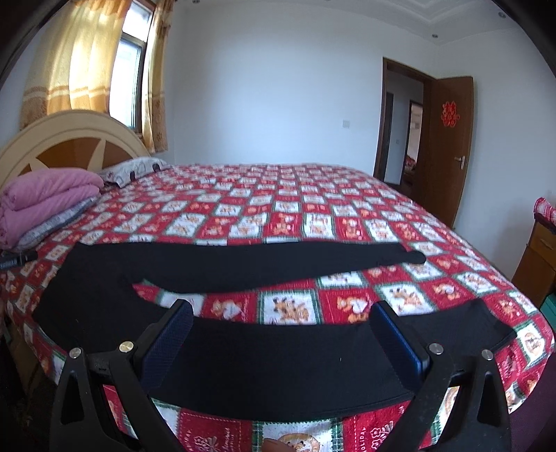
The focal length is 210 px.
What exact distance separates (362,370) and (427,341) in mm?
104

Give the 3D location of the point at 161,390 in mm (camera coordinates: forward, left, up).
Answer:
(177, 141, -180)

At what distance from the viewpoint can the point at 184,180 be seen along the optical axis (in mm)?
1038

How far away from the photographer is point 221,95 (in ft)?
6.520

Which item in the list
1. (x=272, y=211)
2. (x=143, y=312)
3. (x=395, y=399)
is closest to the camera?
(x=395, y=399)

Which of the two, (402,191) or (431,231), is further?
(402,191)

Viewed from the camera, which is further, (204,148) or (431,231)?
(204,148)

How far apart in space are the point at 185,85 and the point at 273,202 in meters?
2.339

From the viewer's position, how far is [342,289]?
341 millimetres

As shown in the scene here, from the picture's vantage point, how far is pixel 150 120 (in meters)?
1.476

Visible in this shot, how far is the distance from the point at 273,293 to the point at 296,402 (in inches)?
7.19

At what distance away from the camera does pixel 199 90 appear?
76.15 inches

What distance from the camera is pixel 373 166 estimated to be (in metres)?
2.430

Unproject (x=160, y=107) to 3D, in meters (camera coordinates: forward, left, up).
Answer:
(1.508, 1.137, 1.248)

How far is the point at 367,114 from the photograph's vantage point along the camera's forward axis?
211.2cm

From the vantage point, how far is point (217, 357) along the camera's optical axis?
22.7 cm

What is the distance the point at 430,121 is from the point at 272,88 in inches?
84.53

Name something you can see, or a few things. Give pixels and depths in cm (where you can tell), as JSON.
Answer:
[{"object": "pillow", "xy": [136, 170], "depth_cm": 106.9}, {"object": "pants", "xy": [278, 362], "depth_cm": 22.4}, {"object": "wooden cabinet", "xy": [539, 257]}, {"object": "open brown door", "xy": [448, 146], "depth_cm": 180.3}, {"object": "red patchwork quilt", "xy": [295, 212], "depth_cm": 65.7}]
